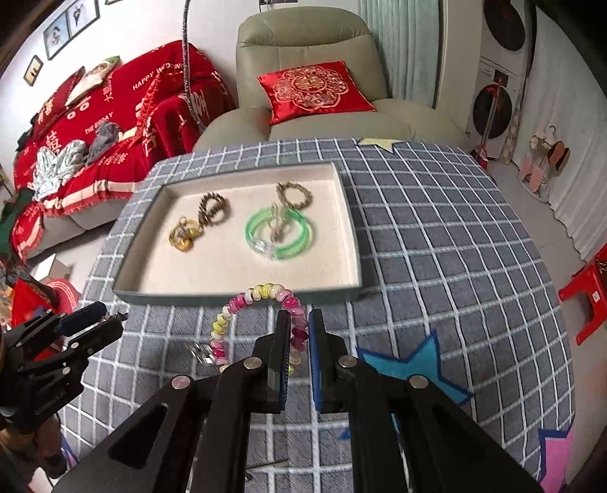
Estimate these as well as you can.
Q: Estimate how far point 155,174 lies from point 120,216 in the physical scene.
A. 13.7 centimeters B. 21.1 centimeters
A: A
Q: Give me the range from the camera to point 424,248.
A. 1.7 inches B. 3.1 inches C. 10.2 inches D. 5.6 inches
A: C
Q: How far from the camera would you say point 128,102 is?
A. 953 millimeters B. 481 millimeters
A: A
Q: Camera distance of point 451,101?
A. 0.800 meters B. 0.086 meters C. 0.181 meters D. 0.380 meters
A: A
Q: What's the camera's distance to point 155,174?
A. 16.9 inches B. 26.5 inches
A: A
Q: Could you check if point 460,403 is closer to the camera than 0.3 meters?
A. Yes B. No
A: A
